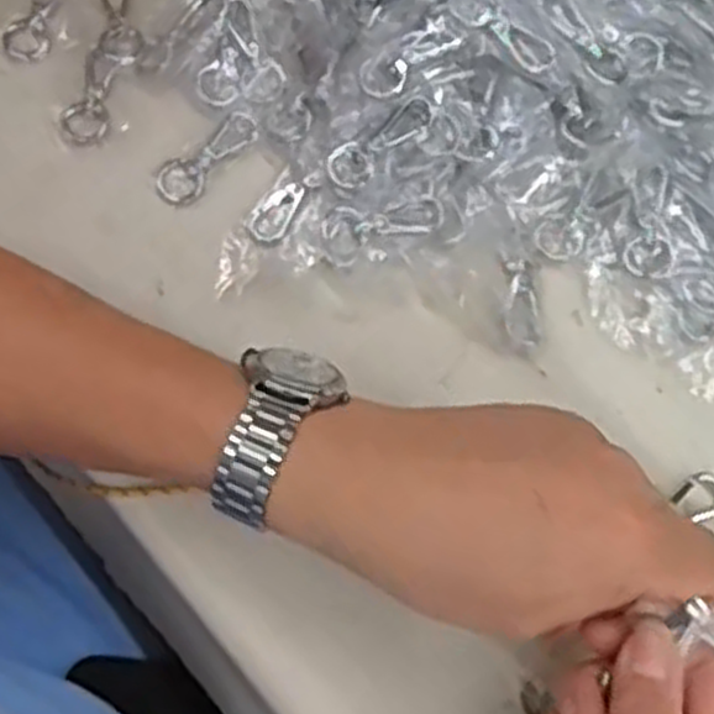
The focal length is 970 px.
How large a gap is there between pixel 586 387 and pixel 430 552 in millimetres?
157

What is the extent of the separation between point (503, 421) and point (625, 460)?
0.142 ft

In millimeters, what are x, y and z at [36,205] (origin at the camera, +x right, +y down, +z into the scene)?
(-155, -73, 451)

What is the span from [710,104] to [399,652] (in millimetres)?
293

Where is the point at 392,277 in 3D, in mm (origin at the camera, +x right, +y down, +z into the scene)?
(16, -38, 449)

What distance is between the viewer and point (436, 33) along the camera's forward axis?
0.45 meters

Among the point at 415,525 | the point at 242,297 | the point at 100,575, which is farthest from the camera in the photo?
the point at 100,575

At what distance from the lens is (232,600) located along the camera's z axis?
421mm

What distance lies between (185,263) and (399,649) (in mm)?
189

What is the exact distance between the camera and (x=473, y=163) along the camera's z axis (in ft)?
1.48

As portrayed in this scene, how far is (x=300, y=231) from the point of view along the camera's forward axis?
0.45m

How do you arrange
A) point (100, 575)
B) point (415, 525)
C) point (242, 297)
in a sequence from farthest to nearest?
1. point (100, 575)
2. point (242, 297)
3. point (415, 525)

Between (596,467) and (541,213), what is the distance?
0.16m

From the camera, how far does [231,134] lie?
0.46 meters

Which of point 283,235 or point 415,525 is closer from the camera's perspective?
point 415,525

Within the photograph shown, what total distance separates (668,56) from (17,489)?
1.269 feet

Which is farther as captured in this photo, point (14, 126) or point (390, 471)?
point (14, 126)

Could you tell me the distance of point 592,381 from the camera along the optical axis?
461 millimetres

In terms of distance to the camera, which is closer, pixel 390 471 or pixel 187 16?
pixel 390 471

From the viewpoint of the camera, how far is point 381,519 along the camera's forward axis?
0.34 meters

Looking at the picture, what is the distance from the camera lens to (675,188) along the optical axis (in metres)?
0.46

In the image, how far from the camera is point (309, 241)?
0.45 meters

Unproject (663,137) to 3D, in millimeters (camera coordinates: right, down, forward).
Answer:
(148, -108, 473)
